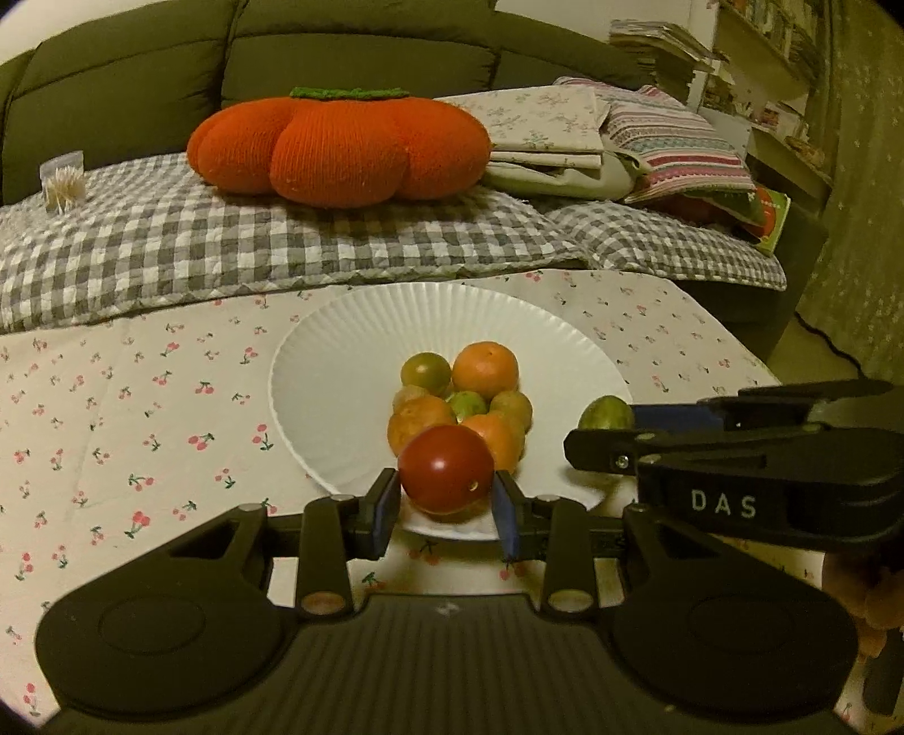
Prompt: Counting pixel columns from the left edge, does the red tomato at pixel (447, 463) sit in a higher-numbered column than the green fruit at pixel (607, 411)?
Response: no

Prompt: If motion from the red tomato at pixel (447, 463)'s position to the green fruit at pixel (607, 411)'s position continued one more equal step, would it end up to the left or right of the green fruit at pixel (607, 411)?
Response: right

